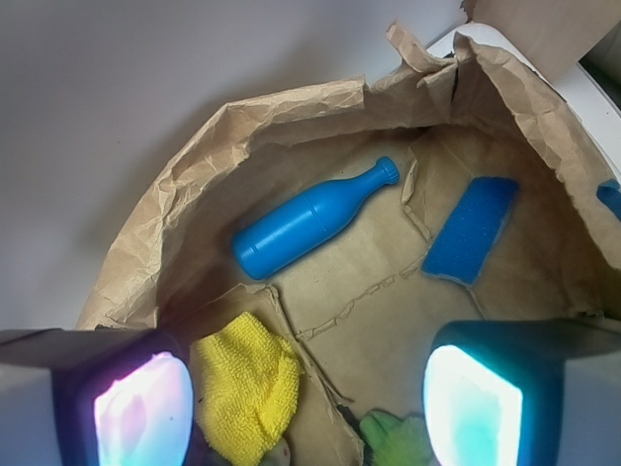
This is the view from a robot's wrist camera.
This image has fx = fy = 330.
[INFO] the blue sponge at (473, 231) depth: 183mm
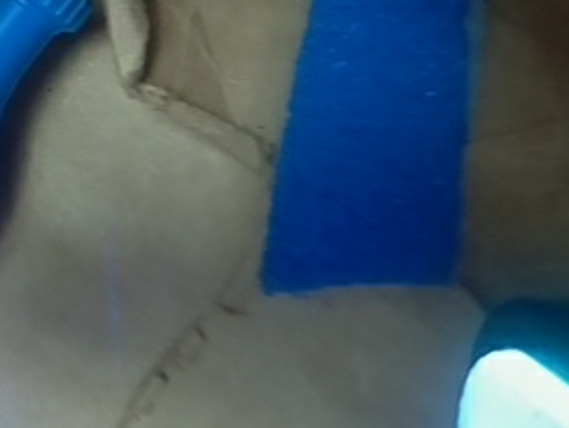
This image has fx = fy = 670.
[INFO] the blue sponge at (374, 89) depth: 104mm
